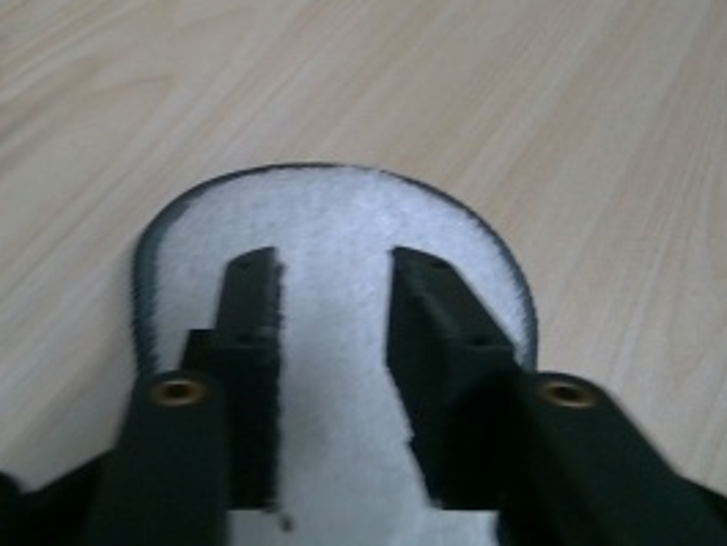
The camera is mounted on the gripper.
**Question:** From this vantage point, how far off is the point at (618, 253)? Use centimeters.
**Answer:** ~18.9cm

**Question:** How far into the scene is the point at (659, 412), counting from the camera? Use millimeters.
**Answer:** ~169mm

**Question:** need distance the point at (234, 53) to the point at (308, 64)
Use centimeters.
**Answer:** ~2.4cm

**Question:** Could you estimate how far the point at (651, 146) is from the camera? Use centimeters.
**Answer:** ~21.2cm

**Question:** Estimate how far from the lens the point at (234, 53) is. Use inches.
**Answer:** ~7.2in

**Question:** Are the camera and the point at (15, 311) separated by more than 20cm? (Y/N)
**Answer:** N

